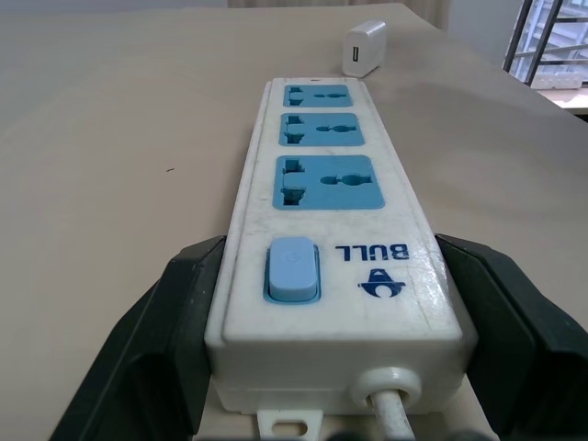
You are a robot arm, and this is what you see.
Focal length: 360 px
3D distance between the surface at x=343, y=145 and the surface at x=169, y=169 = 10.2 centimeters
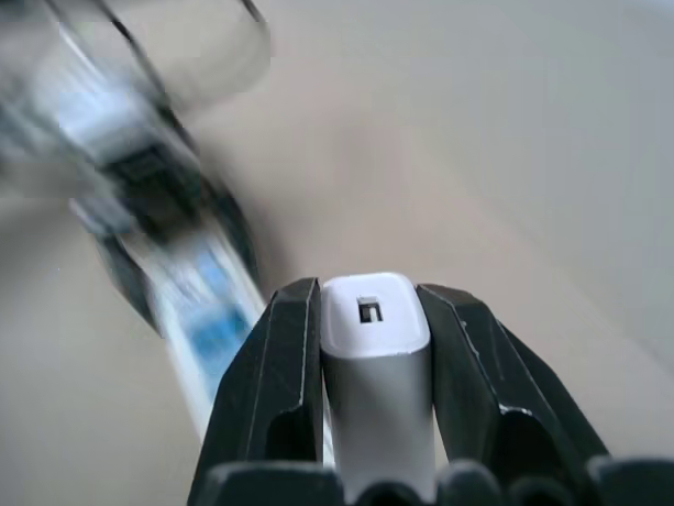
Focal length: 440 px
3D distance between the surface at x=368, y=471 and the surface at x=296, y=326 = 4.1 centimeters
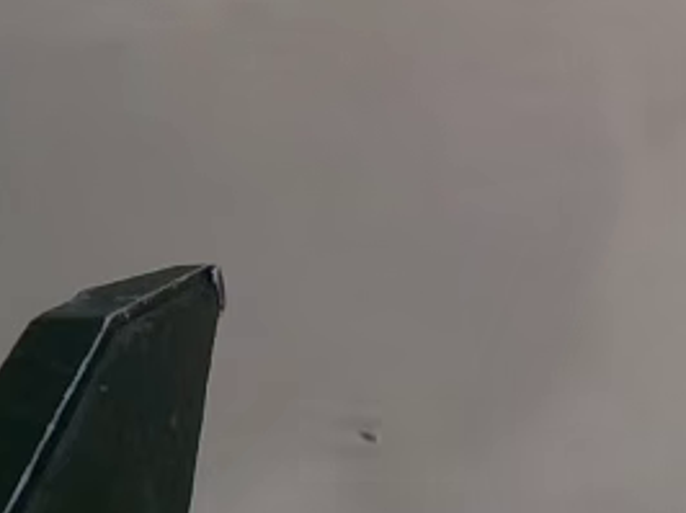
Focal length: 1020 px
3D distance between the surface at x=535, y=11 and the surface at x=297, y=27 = 5.0 centimeters
